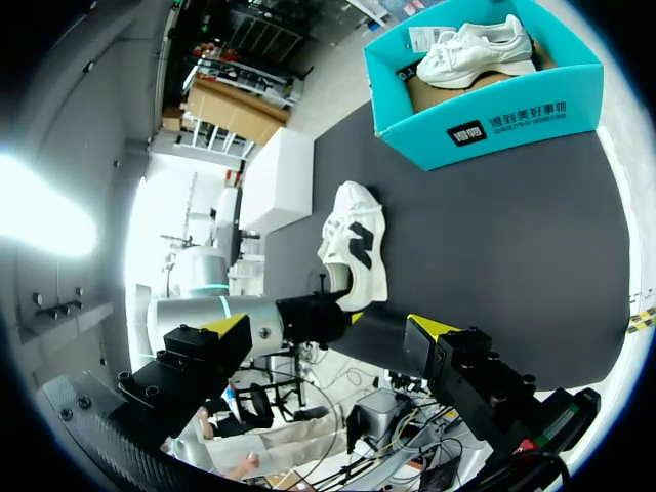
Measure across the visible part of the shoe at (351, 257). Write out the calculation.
Physical size ≈ 27.7 cm
Endpoints: (349, 181), (353, 310)
Size in pixels = √((353 − 349)² + (310 − 181)²) = 129 px
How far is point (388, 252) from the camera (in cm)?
44.9
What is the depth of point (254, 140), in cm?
353.6
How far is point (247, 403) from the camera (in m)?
2.175
